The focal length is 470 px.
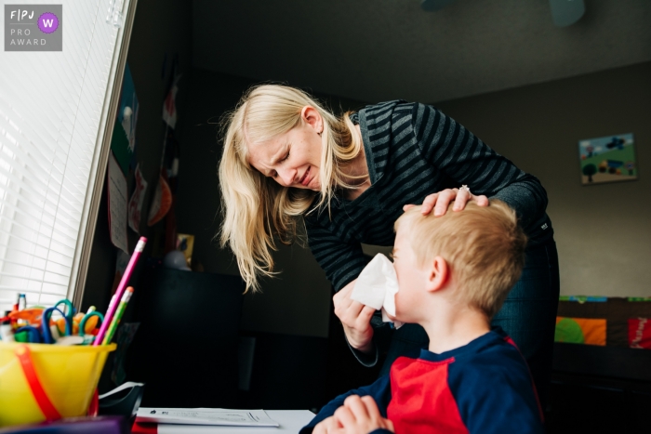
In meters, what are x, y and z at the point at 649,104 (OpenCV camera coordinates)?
(2.18, -0.76, 3.18)

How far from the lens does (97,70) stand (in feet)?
3.49

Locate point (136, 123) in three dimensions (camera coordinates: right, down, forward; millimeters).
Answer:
(-580, -288, 1446)

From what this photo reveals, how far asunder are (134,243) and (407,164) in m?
1.08

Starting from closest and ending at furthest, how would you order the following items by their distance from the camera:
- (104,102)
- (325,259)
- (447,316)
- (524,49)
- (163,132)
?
(447,316), (104,102), (325,259), (163,132), (524,49)

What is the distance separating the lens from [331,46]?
10.5ft

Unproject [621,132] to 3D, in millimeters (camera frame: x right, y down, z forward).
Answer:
(2025, -579, 3227)

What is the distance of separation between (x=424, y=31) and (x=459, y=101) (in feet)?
3.33

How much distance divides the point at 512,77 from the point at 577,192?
0.97 meters

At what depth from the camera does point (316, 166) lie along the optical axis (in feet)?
3.77

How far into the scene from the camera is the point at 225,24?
9.87ft

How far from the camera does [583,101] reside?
11.2ft

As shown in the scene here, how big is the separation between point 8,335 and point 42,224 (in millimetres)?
512

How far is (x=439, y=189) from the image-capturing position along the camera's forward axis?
1.11m

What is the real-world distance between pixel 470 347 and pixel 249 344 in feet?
7.74

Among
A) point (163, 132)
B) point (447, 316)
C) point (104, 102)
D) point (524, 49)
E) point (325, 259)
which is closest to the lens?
point (447, 316)

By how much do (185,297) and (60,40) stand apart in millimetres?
1124

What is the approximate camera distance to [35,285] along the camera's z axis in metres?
0.88

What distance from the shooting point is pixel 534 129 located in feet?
11.6

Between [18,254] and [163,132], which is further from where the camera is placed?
[163,132]

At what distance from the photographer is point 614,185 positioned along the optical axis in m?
3.21

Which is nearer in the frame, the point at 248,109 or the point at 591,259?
the point at 248,109

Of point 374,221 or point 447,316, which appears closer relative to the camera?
point 447,316
